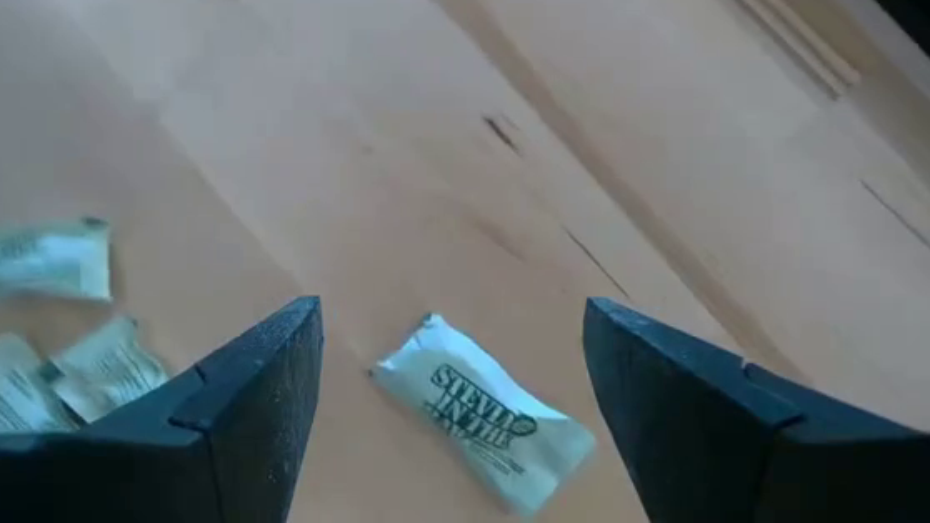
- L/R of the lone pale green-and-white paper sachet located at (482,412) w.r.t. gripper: right
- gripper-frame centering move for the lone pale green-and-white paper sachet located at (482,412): 10 millimeters to the right, then 48 millimeters down
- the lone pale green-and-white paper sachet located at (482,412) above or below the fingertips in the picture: below
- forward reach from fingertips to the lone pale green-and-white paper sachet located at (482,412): 29 millimeters
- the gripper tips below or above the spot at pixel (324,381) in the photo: above
